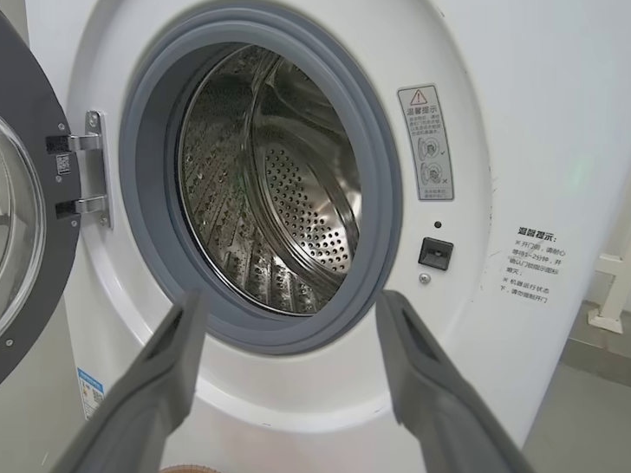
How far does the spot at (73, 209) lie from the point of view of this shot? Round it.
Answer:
51 cm.
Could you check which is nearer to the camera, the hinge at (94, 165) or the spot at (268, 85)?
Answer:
The hinge at (94, 165).
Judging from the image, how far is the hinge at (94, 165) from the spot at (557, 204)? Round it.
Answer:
49 cm.
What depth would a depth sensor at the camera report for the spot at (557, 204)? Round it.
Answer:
28 cm.
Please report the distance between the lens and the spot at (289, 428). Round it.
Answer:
44 cm.
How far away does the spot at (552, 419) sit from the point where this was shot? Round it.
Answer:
89 cm.
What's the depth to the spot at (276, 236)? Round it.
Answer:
86 cm.
